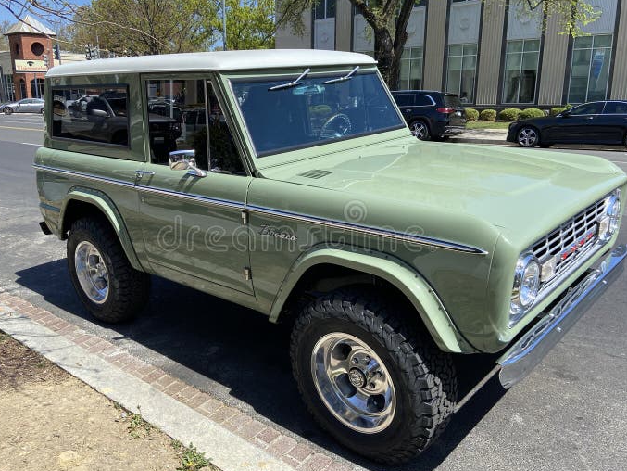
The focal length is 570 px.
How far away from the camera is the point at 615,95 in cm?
2503

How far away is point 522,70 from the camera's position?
1067 inches

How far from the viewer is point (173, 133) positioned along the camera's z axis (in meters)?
3.75

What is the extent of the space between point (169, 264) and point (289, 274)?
117 centimetres

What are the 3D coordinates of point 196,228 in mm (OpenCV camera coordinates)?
(-726, -44, 3555)

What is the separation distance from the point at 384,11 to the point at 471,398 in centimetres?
1985

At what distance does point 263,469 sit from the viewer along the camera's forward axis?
9.41ft

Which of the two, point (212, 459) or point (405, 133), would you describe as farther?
point (405, 133)

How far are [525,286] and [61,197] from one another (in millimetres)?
3683

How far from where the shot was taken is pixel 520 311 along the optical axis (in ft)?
8.62

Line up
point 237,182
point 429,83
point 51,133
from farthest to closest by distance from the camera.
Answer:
point 429,83 > point 51,133 > point 237,182

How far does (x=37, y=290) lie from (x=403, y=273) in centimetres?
425

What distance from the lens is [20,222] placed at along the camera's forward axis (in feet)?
26.8

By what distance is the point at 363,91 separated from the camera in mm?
4287

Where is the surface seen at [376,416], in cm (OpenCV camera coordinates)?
(32, 93, 297)

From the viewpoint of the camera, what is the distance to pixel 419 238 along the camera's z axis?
257 cm

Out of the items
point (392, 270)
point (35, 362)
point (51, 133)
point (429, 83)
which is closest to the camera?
point (392, 270)

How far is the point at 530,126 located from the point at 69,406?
1665cm

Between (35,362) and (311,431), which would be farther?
(35,362)

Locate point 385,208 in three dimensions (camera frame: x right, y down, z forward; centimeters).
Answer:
(34, -13, 270)

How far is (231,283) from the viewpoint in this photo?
349 centimetres

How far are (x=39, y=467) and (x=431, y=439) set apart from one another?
195 cm

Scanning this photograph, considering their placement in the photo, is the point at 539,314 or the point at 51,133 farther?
the point at 51,133
